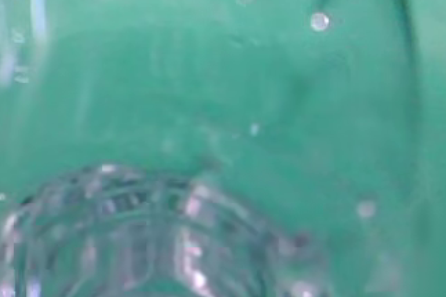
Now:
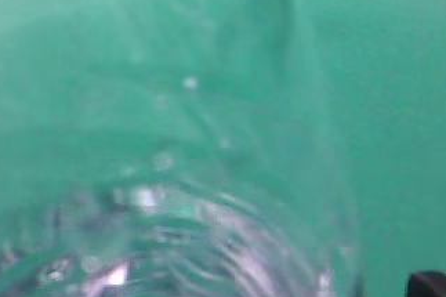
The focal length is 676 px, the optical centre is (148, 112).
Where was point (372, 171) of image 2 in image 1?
[426, 253]
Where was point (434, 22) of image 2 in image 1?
out of view
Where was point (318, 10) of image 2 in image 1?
[389, 81]
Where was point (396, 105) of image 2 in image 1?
out of view
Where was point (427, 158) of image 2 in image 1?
out of view
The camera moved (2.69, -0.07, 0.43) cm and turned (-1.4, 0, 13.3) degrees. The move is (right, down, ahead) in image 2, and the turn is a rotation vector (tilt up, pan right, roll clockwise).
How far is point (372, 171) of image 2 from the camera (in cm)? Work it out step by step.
In image 1: (426, 253)
Lens distortion: small
Without the rotation = (426, 253) rotated by (1.4, 0, -13.3) degrees = (448, 169)
Parallax in x = 448 - 372 = 76 px
Pixels from centre = 448 - 148 = 300 px
Depth = (focal length · move right - pixels from centre · move ahead) / parallax = (676 · 2.69 - 300 · 0.43) / 76 = (1818.44 - 129) / 76 = 1689.44 / 76 = 22.2 cm
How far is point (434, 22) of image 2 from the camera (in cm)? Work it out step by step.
In image 1: out of view, so can't triangulate
Depth by eye ≈ 28.8 cm
